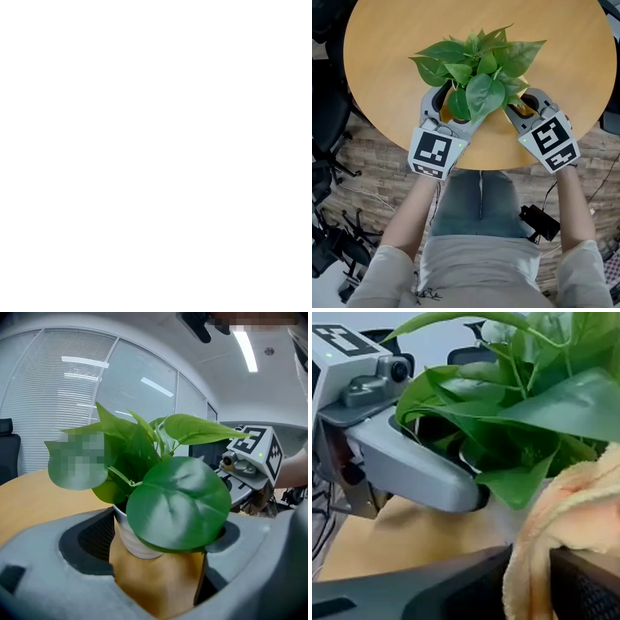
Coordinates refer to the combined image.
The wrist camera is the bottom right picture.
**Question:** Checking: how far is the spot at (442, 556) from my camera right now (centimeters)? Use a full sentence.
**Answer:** Looking through the camera, the spot at (442, 556) is about 19.3 cm away.

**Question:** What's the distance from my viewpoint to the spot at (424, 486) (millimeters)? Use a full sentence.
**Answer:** Measured from the camera, the spot at (424, 486) is 113 mm away.

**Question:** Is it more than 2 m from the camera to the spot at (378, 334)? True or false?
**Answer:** False

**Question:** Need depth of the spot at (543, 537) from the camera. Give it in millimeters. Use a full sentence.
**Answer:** From the viewpoint of this photo, the spot at (543, 537) is 90 mm away.

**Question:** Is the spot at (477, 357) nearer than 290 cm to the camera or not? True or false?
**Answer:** True

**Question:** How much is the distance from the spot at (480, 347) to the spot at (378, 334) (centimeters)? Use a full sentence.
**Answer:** Taking depth into account, the spot at (480, 347) and the spot at (378, 334) are 64.5 cm apart.

